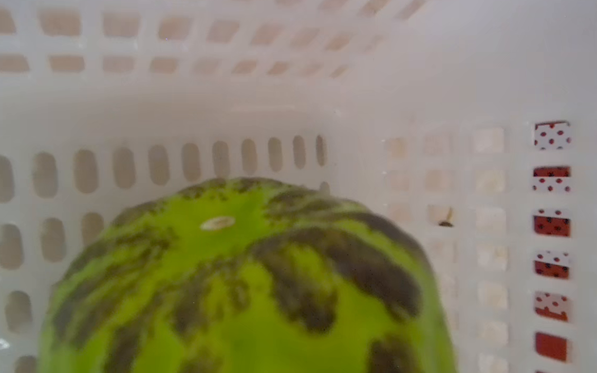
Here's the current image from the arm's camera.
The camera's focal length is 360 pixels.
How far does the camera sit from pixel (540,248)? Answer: 103 mm
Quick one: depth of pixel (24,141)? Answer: 81 mm
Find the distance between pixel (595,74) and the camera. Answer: 90 mm
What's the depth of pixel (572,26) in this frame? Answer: 89 mm
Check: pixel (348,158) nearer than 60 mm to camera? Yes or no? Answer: No
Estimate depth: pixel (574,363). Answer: 101 mm
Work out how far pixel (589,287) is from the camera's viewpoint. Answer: 96 mm
